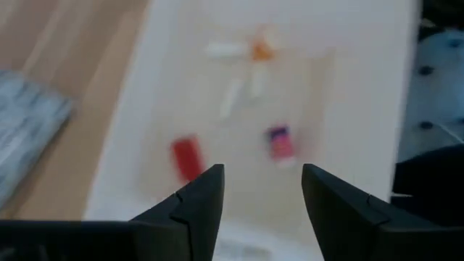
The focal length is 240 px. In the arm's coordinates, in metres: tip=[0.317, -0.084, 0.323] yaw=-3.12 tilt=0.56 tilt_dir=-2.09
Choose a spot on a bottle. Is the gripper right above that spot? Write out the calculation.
Bottle: pixel (187, 155)
Going straight down, the gripper lands at: (185, 166)
Error right in the picture ≈ 0.002 m
Error up in the picture ≈ 0.019 m
Picture right, in the arm's axes = (cos(yaw), sin(yaw)) = (cos(-3.12), sin(-3.12)) = (-1.000, -0.022)
Picture up, in the arm's axes = (-sin(yaw), cos(yaw)) = (0.022, -1.000)
Move = error right × picture right + error up × picture up = 0.002 × (-1.000, -0.022) + 0.019 × (0.022, -1.000) = (-0.002, -0.019) m
Target = tip + move = (0.317, -0.084) + (-0.002, -0.019) = (0.315, -0.103) m
Length of the move = √((-0.002)² + (-0.019)²) = 0.019 m
Lined up (within 0.02 m)? 0.019 < 0.02, so yes
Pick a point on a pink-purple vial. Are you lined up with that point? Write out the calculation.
Pink-purple vial: pixel (279, 141)
Going straight down, the gripper lands at: (185, 166)
Error right in the picture ≈ 0.189 m
Error up in the picture ≈ 0.048 m
Picture right, in the arm's axes = (cos(yaw), sin(yaw)) = (cos(-3.12), sin(-3.12)) = (-1.000, -0.022)
Picture up, in the arm's axes = (-sin(yaw), cos(yaw)) = (0.022, -1.000)
Move = error right × picture right + error up × picture up = 0.189 × (-1.000, -0.022) + 0.048 × (0.022, -1.000) = (-0.188, -0.052) m
Target = tip + move = (0.317, -0.084) + (-0.188, -0.052) = (0.129, -0.136) m
Length of the move = √((-0.188)² + (-0.052)²) = 0.195 m
Lined up (within 0.02 m)? 0.195 ≥ 0.02, so no
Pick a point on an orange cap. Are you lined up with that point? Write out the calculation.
Orange cap: pixel (261, 51)
Going straight down, the gripper lands at: (185, 166)
Error right in the picture ≈ 0.156 m
Error up in the picture ≈ 0.243 m
Picture right, in the arm's axes = (cos(yaw), sin(yaw)) = (cos(-3.12), sin(-3.12)) = (-1.000, -0.022)
Picture up, in the arm's axes = (-sin(yaw), cos(yaw)) = (0.022, -1.000)
Move = error right × picture right + error up × picture up = 0.156 × (-1.000, -0.022) + 0.243 × (0.022, -1.000) = (-0.151, -0.246) m
Target = tip + move = (0.317, -0.084) + (-0.151, -0.246) = (0.166, -0.330) m
Length of the move = √((-0.151)² + (-0.246)²) = 0.289 m
Lined up (within 0.02 m)? 0.289 ≥ 0.02, so no
